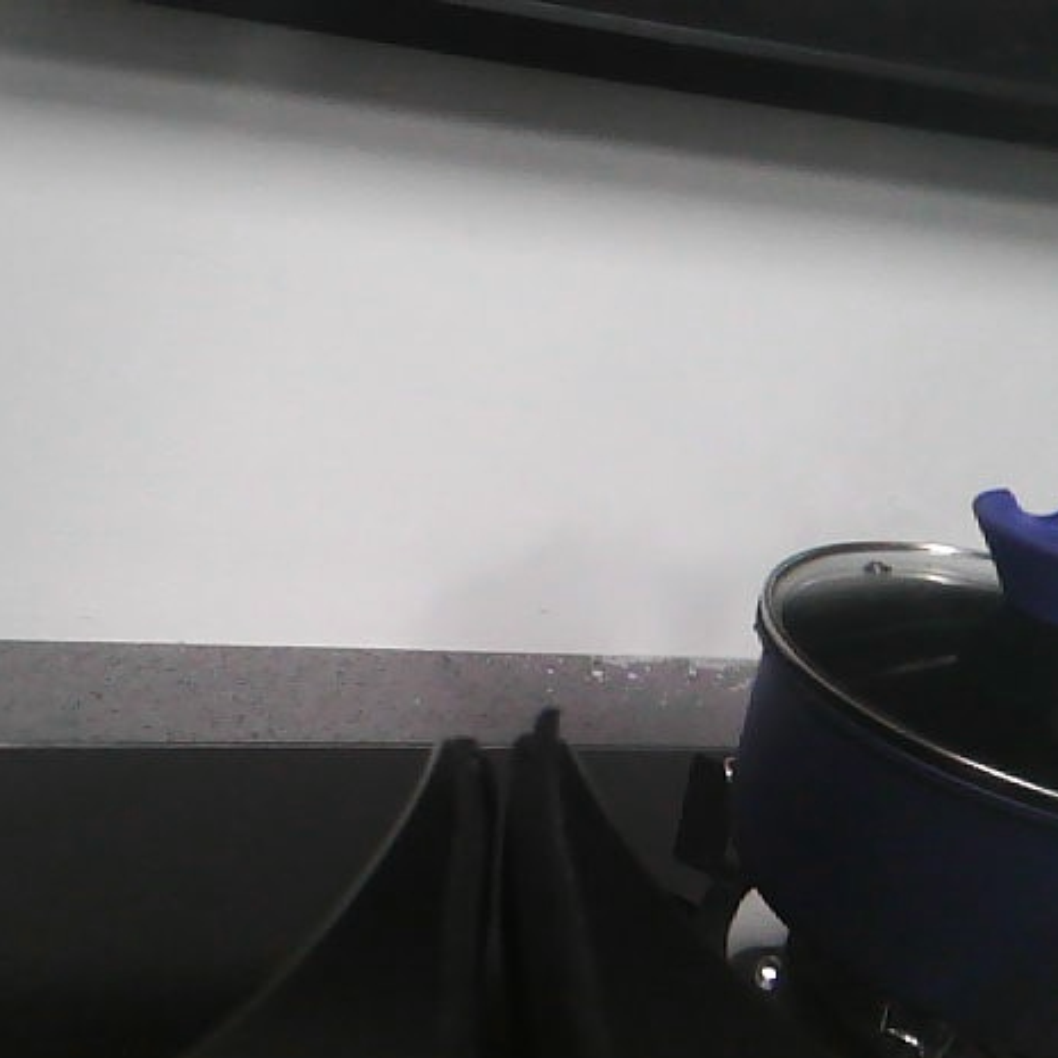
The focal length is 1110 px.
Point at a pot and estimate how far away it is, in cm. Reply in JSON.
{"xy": [984, 783], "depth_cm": 28.7}
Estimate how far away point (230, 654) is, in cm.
58.1
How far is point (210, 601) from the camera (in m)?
0.579
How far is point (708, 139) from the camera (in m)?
0.540
